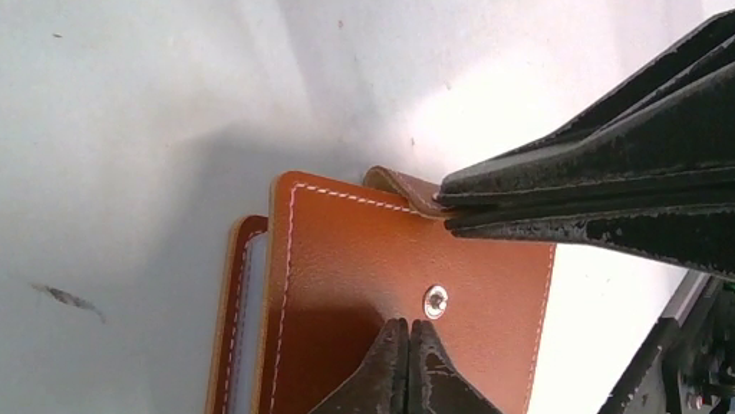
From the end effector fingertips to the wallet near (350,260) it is 1 in.
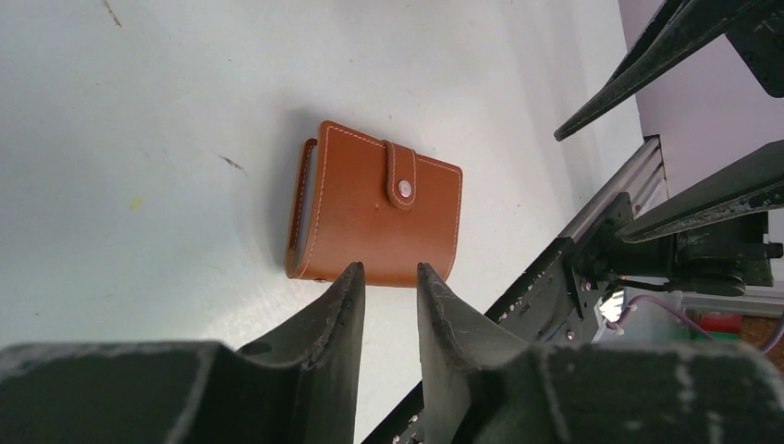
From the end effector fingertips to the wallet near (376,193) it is 3 in.
